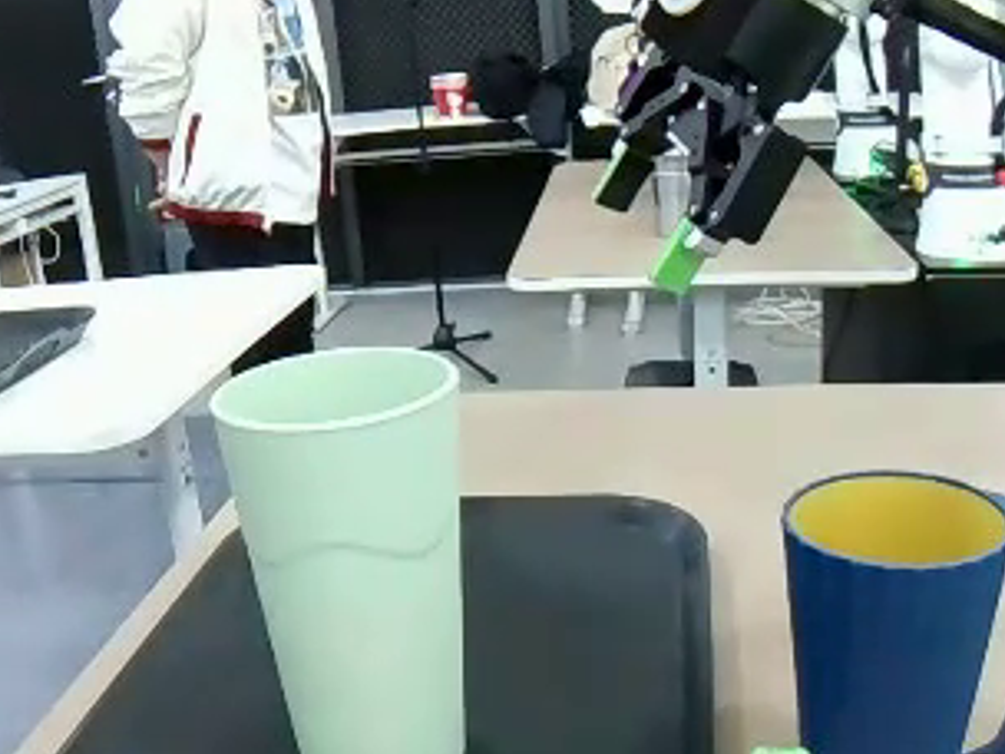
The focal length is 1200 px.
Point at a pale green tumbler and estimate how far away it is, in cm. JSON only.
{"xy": [345, 434], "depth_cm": 38.0}
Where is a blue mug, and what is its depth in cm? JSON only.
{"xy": [930, 590], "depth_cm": 34.3}
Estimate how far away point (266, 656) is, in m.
0.56
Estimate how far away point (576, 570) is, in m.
0.61
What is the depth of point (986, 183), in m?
1.67
